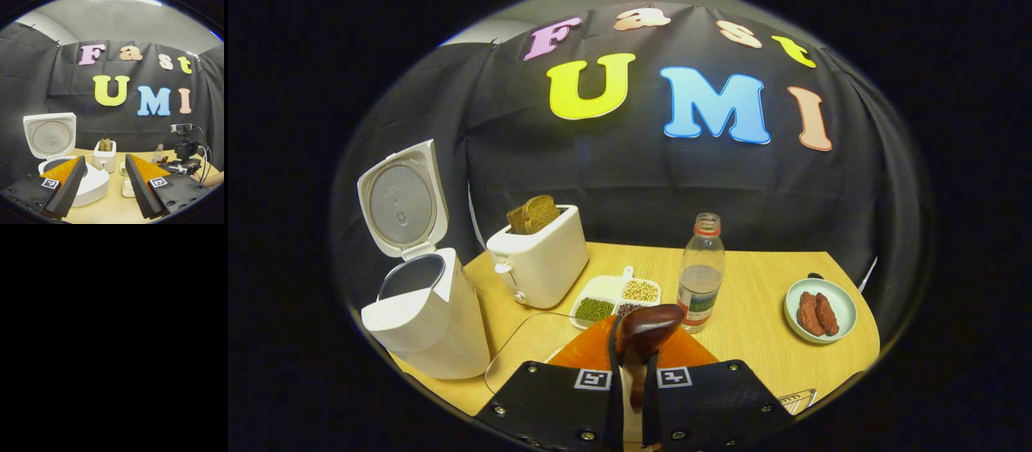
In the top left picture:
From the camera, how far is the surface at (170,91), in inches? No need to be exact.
36 in
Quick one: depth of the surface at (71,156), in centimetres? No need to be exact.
43 cm
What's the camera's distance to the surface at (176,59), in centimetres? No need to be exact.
88 cm
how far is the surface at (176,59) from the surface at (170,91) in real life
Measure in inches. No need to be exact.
21 in
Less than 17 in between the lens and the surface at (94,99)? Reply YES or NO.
NO
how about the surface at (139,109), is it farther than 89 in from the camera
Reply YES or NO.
NO
